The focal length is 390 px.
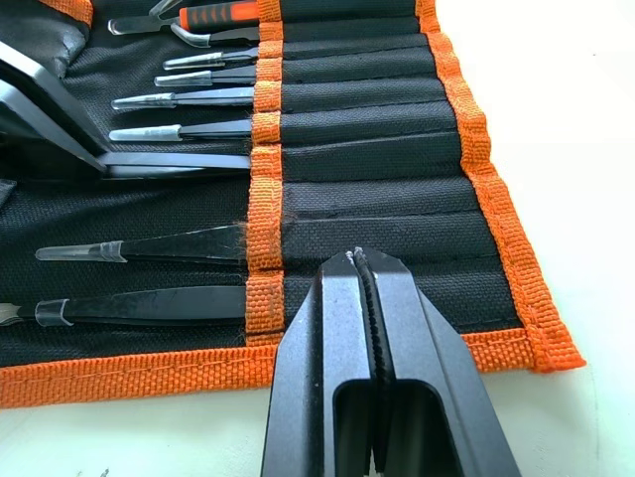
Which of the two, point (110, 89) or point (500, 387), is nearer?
point (500, 387)

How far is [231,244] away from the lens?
110 mm

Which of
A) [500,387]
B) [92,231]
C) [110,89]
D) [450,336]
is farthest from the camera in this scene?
[110,89]

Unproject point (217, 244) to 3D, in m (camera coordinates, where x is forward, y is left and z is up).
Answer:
(0.110, 0.029, -0.003)

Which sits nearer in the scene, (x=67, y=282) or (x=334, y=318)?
(x=334, y=318)

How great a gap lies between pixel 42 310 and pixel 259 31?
0.138 metres

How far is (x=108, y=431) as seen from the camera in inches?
3.68

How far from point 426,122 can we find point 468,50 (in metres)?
0.060

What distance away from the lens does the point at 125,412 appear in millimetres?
95

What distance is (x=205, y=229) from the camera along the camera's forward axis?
0.382 feet

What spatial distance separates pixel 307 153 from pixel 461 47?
93mm

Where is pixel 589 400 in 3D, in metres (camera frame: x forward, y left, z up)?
(0.092, -0.065, -0.040)

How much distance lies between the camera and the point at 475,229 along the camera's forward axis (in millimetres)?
113

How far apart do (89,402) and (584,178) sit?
0.525 ft

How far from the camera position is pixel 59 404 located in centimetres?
9.7

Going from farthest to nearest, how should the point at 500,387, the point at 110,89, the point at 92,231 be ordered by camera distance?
the point at 110,89, the point at 92,231, the point at 500,387

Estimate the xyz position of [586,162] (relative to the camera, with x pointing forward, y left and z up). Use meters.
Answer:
(0.129, -0.090, 0.024)

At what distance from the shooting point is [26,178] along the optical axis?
0.130m

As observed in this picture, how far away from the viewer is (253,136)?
0.440ft

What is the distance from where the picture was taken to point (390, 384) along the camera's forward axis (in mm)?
59

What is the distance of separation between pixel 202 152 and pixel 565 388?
0.419 ft

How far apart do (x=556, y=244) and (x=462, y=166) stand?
3.6cm
